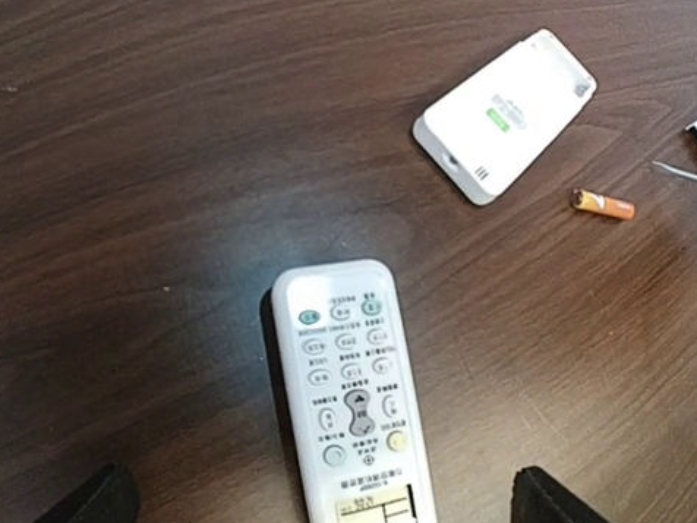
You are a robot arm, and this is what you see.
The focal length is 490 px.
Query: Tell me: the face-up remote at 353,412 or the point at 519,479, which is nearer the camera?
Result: The point at 519,479 is closer to the camera.
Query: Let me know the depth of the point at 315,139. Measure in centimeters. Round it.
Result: Its depth is about 23 cm.
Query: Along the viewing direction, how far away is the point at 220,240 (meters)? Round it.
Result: 0.20 m.
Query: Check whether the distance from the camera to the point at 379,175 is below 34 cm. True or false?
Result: True.
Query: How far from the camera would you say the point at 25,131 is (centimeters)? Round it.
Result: 19 cm.
